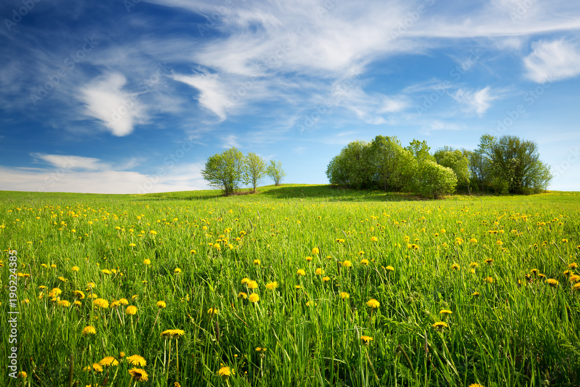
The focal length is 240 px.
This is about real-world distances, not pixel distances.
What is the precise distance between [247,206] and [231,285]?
8349 mm

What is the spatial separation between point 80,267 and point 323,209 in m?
6.94

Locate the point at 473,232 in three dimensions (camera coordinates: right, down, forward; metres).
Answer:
(3.69, 0.78, 4.92)

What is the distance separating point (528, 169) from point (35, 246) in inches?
2522

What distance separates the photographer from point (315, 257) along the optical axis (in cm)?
309

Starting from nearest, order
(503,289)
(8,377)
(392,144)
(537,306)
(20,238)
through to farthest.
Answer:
1. (8,377)
2. (537,306)
3. (503,289)
4. (20,238)
5. (392,144)

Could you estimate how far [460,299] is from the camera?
2.04 m

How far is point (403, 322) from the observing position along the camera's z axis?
1.74m

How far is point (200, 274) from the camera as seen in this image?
2971 millimetres

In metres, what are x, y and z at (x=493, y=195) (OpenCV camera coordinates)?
(38.25, 0.33, 45.88)

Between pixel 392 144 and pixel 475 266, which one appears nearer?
pixel 475 266

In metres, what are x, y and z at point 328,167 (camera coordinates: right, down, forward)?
(8.64, -5.72, 54.78)

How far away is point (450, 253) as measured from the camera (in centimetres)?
320

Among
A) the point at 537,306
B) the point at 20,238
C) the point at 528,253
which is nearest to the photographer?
the point at 537,306

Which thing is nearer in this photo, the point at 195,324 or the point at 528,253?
the point at 195,324

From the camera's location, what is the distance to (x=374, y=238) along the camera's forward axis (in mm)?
3465

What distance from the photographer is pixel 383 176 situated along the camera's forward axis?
45031mm

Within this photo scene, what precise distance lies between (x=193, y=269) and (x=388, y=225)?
401 centimetres

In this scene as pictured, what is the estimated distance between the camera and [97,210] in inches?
325

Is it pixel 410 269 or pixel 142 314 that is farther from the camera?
pixel 410 269

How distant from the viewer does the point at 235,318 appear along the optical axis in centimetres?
181

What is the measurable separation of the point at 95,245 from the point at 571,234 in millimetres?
8513

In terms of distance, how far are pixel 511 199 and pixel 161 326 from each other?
4427cm
